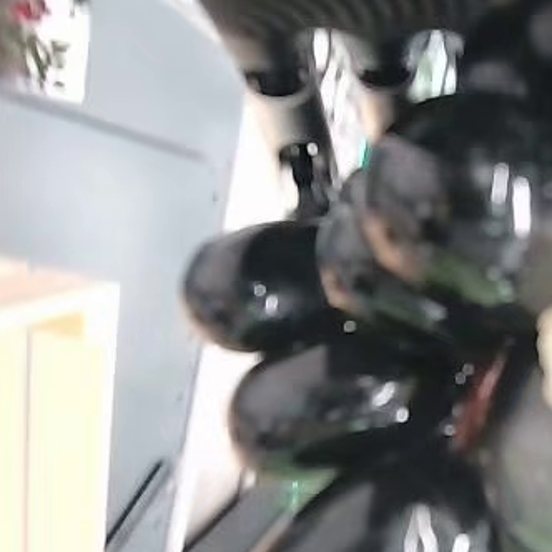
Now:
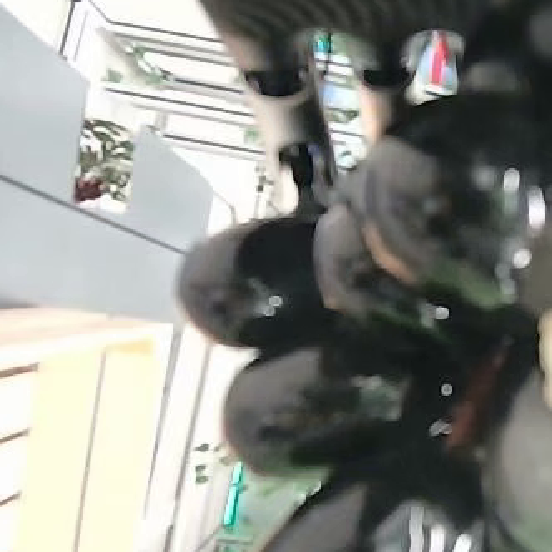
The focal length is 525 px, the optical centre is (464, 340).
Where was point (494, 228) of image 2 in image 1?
moved
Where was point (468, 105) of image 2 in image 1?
on the gripper
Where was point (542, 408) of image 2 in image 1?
moved
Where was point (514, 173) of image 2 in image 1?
moved
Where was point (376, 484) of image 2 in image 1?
on the gripper
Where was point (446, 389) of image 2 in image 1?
moved
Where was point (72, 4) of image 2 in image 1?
out of view
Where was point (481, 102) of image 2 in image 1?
on the gripper
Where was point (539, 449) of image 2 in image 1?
moved
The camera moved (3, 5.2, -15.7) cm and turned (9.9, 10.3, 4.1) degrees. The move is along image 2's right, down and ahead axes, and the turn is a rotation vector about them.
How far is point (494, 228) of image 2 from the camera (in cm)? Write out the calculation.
In image 1: it moved, so can't triangulate
Depth by eye ≈ 5.8 cm
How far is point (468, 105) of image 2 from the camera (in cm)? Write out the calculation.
In image 1: it moves with the camera, so can't triangulate
Depth by eye ≈ 6.1 cm
